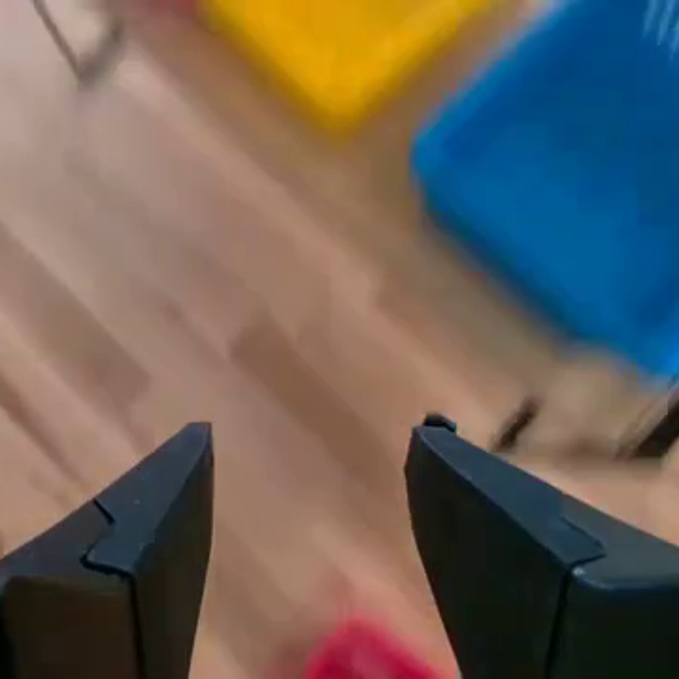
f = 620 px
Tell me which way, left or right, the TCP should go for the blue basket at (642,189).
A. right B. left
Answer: A. right
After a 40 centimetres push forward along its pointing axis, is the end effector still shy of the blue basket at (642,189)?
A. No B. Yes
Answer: A. No
